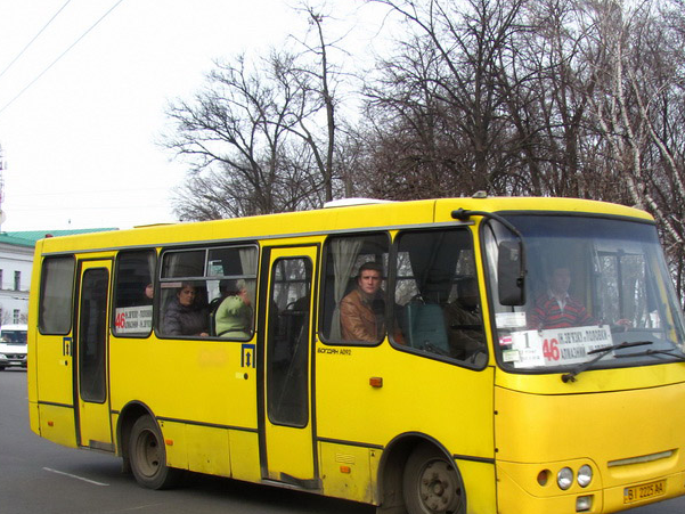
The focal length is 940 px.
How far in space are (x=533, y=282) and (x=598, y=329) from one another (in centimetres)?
66

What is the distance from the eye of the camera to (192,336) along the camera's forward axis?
33.5 ft

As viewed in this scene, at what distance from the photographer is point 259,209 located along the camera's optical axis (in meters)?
46.3

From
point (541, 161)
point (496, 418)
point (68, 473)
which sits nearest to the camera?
point (496, 418)

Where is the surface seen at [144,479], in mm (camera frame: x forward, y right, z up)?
(10941, -2306, -2585)

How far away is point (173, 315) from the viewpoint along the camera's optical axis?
10.6 meters

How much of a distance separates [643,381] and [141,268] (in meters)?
6.15

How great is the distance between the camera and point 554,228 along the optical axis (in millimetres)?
7447

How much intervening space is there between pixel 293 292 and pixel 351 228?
97 cm

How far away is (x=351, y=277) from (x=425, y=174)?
17732 millimetres

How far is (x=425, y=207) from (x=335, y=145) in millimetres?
35811

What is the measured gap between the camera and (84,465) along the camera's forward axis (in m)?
12.9

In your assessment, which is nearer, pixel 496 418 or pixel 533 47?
pixel 496 418

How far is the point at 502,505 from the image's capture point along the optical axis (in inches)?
269

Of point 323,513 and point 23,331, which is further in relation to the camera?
point 23,331

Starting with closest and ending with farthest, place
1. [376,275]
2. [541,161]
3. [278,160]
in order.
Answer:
[376,275], [541,161], [278,160]

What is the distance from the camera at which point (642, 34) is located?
2956 centimetres

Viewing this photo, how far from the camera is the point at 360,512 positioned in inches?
360

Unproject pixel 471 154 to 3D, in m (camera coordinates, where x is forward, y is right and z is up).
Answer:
(26.64, 3.65, 2.91)

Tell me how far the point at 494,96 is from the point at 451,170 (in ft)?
11.7

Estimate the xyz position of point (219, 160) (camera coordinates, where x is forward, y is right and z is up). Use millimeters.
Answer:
(46991, -6114, 4812)

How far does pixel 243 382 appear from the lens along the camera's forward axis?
9395mm

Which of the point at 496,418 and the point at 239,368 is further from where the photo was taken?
the point at 239,368
